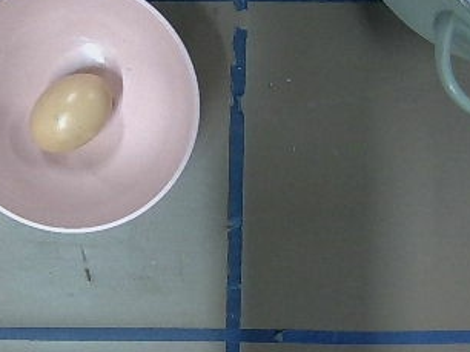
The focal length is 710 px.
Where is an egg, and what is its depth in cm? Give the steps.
Position in the image: (74, 106)
Opposite edges: (38, 146), (103, 80)
Span in pixels = sqrt((103 - 38)^2 + (146 - 80)^2) = 93 px
Actual span ≈ 5.5 cm
Distance from the camera = focal length * actual span / span in pixels = 710 * 5.5 / 93 = 42.0 cm
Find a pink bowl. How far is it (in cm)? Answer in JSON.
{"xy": [46, 29], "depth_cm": 42.6}
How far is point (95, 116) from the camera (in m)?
0.423
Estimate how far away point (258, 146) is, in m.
0.458
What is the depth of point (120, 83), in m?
0.446
